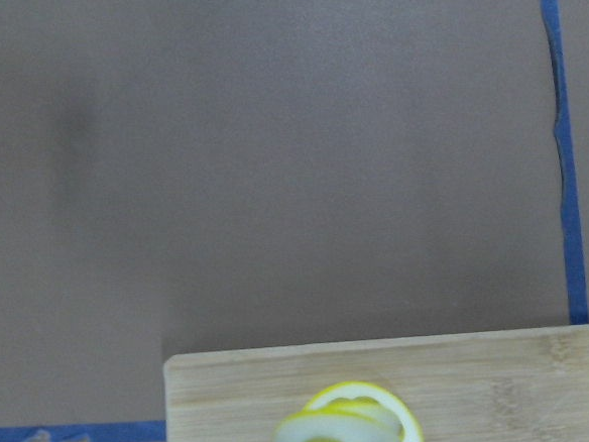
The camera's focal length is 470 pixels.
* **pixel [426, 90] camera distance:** 25 cm.
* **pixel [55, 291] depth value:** 23 cm.
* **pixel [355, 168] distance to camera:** 24 cm.
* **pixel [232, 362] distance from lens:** 22 cm.
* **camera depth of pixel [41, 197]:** 24 cm.
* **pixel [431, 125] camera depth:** 24 cm.
